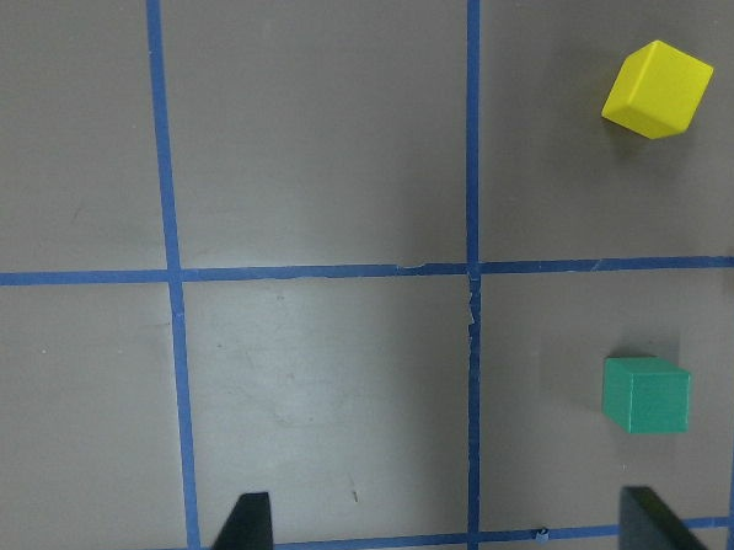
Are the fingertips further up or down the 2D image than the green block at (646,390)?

down

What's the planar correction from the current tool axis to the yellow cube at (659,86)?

right: 17.7 cm, then up: 18.2 cm

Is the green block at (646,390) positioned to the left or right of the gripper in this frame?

right

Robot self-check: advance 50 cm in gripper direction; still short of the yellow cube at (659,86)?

no

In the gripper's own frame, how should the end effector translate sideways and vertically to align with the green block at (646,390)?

right: 18.1 cm, then down: 4.5 cm

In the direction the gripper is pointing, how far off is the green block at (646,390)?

approximately 27.9 cm

